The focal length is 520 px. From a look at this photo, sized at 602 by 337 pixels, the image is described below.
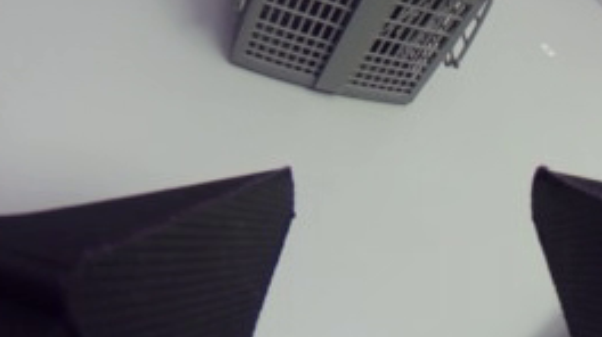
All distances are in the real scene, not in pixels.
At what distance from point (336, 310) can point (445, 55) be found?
7.15 inches

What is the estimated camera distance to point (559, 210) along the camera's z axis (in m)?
0.09

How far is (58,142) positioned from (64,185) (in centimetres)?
2.8

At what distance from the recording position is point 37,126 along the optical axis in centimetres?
27.7

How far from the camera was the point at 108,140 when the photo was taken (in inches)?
11.44

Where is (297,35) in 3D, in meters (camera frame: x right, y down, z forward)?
(-0.003, -0.085, 0.328)

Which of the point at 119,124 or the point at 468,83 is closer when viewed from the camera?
the point at 119,124

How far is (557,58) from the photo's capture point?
1.721 feet

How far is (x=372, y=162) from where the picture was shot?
34.9cm

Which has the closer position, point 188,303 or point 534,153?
point 188,303

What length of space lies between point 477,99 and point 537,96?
3.21 inches

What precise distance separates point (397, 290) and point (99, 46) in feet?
0.80

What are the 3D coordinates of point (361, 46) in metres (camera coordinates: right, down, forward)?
(0.039, -0.079, 0.327)

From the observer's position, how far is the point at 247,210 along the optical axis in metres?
0.10

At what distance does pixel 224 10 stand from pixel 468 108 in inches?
8.52

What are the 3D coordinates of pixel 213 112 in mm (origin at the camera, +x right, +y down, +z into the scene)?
(-57, -34, 329)

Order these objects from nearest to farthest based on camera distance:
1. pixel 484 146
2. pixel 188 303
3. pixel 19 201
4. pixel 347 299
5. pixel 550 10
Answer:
pixel 188 303
pixel 19 201
pixel 347 299
pixel 484 146
pixel 550 10

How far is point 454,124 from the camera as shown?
39.9cm

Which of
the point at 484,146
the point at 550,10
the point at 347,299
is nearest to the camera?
the point at 347,299

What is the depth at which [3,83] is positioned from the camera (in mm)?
282

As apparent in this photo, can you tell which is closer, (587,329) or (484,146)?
(587,329)

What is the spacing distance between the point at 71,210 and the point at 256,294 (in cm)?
4.4

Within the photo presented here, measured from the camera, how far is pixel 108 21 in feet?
1.11
